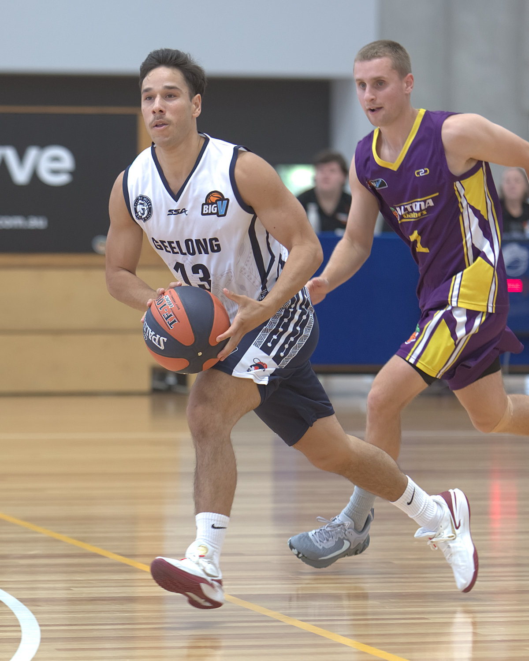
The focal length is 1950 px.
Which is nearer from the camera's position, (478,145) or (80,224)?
(478,145)

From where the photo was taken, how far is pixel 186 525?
7723mm

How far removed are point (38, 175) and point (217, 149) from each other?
11.1 meters

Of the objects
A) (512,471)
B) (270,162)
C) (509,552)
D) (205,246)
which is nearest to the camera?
(205,246)

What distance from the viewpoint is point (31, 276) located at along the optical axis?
1681cm

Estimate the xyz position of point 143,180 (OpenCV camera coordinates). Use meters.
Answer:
(-0.37, -0.45, 5.87)

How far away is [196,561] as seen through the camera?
510 cm

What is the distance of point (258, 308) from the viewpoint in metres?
5.48

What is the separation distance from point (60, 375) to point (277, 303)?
11.6m

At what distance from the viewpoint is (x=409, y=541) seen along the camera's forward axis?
24.0 ft

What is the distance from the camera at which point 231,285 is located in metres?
5.85

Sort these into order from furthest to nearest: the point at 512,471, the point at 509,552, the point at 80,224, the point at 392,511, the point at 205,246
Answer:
the point at 80,224 > the point at 512,471 > the point at 392,511 > the point at 509,552 > the point at 205,246

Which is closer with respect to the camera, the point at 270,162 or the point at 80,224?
the point at 80,224

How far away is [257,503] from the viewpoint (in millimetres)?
8625

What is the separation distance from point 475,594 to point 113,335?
11249 millimetres

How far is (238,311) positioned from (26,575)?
1352 millimetres

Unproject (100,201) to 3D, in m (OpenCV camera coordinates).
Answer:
(-1.42, -1.12, 16.87)

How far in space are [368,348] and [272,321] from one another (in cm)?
953

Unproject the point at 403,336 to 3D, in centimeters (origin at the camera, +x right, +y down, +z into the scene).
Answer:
(109, 5, 1523)

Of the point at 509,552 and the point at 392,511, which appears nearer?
the point at 509,552

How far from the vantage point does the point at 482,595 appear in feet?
19.4

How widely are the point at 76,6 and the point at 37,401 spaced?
5375 millimetres

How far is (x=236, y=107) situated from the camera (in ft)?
72.1
